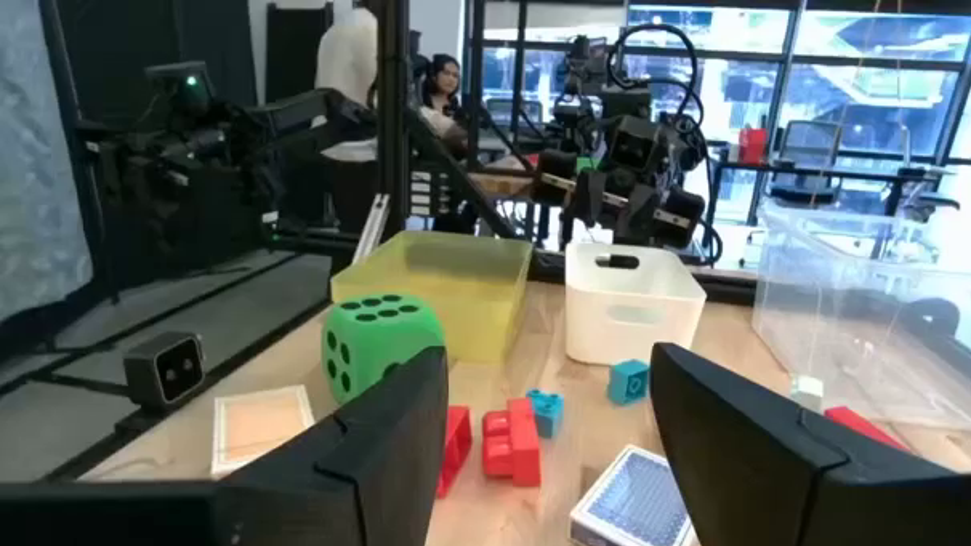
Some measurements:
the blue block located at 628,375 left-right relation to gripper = right
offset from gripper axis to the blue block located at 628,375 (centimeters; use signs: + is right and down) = 9.2, 17.6
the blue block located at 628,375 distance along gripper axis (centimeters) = 30.1
